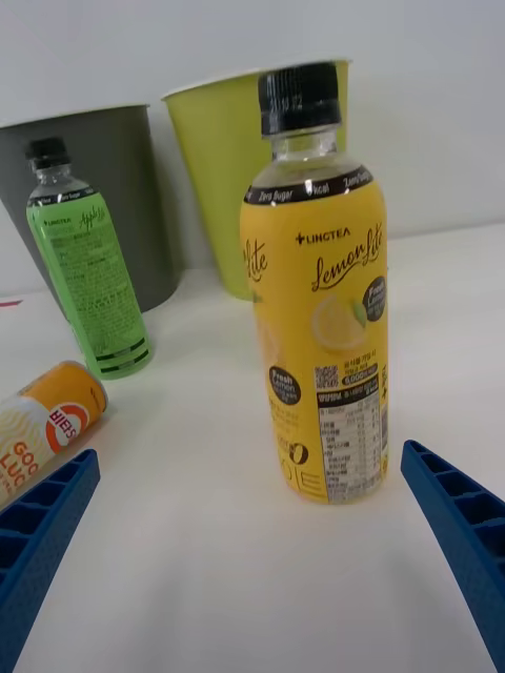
Prompt: How far is the green-labelled bottle at (88, 276) from the gray bin at (139, 210)? [centimeters]
Response: 16.8

Prompt: Can I get the width of the upright yellow-labelled bottle at (315, 305)? [centimeters]
Response: 5.9

Prompt: Please tell me the depth of the gray bin at (139, 210) as seen from the camera. [centimeters]
Response: 47.6

Prompt: Does the upright yellow-labelled bottle at (315, 305) or the green-labelled bottle at (88, 276) sit farther from the camera?
Response: green-labelled bottle

Prompt: In the real world, how long is the upright yellow-labelled bottle at (315, 305)? [centimeters]
Response: 20.6

